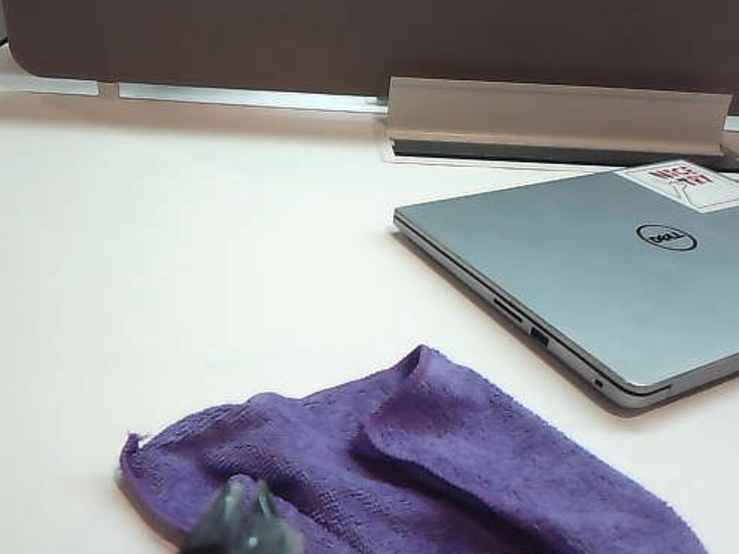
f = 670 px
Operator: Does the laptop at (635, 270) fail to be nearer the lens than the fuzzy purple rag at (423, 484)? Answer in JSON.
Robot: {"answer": "yes"}
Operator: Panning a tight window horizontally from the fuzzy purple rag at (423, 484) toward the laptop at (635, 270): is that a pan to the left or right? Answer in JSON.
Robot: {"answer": "right"}
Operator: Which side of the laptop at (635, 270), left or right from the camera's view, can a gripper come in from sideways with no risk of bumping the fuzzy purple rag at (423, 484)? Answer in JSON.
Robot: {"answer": "right"}
